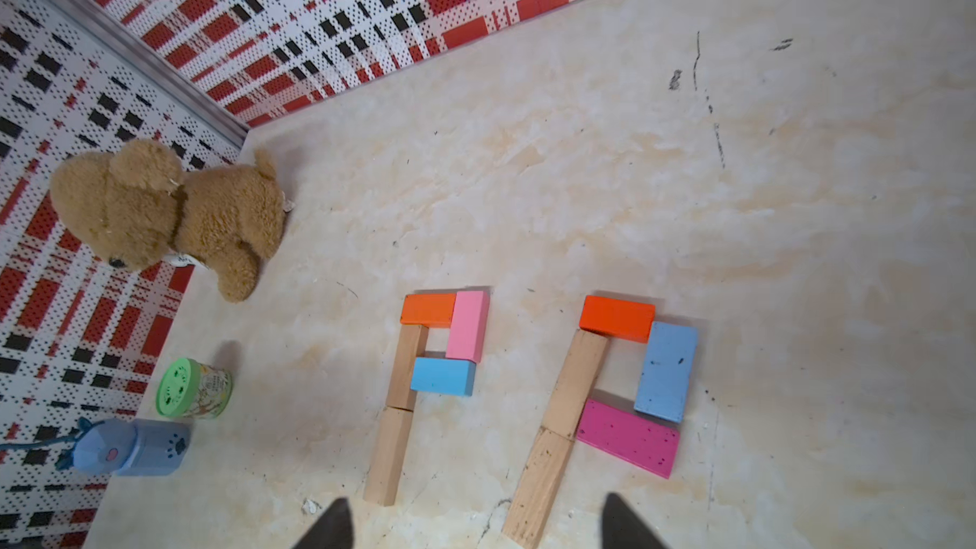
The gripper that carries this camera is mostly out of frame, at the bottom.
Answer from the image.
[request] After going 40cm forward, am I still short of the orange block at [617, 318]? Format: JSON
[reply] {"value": false}
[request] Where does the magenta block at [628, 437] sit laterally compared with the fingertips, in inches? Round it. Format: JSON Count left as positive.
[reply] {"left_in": -4}
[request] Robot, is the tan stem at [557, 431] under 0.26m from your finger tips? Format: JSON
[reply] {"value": true}
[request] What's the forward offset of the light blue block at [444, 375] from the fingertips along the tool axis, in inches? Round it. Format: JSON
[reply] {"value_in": 8}
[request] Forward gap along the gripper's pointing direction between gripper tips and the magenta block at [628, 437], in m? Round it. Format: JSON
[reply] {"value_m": 0.12}
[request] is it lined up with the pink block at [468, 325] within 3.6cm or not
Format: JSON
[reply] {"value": false}
